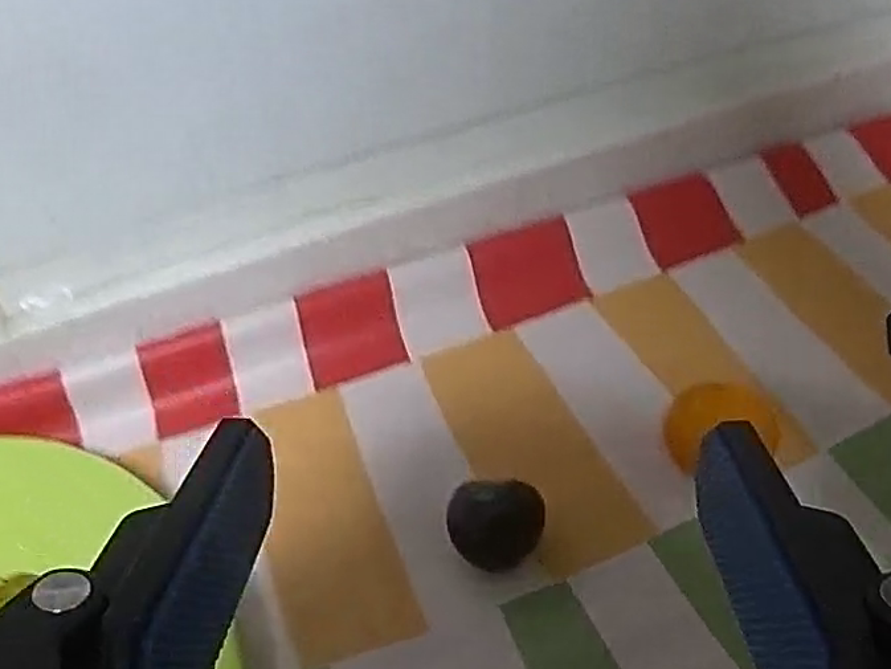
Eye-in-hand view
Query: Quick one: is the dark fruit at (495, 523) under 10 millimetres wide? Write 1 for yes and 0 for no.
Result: 0
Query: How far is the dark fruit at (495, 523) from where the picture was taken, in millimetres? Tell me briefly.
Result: The dark fruit at (495, 523) lies at roughly 214 millimetres from the camera.
